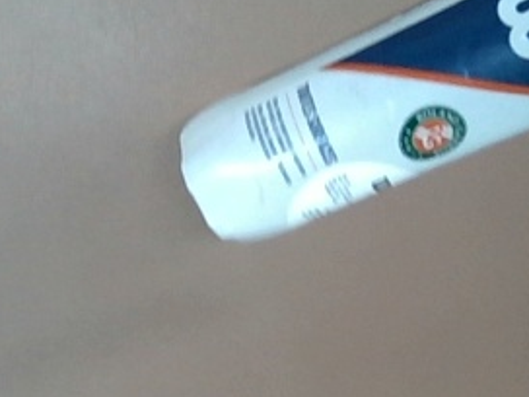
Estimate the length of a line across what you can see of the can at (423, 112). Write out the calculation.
Physical size ≈ 6.9 cm
Endpoints: (382, 26), (448, 163)
Size in the image = √((448 − 382)² + (163 − 26)²) = 152 px
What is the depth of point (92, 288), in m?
0.485
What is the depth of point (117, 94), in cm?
42.6
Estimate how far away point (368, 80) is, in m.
0.336
